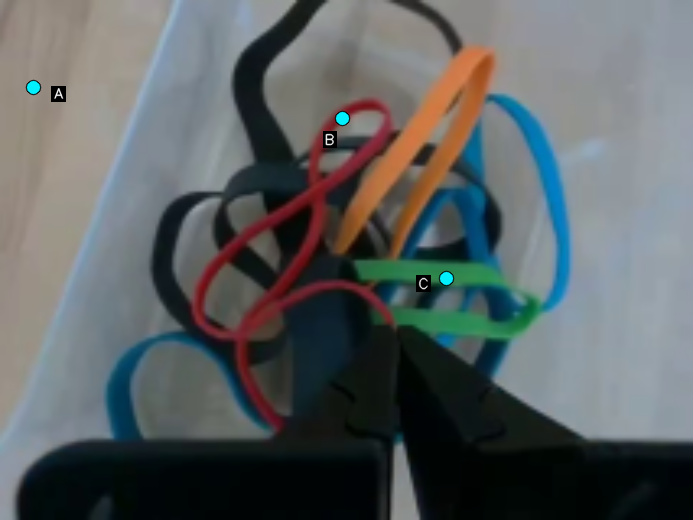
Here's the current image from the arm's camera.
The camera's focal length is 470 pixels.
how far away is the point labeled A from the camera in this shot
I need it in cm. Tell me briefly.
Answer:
Estimated at 15.7 cm.
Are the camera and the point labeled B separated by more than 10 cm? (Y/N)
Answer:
Y
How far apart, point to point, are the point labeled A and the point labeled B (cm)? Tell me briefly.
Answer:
Close to 10.4 cm.
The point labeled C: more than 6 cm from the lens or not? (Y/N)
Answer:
Y
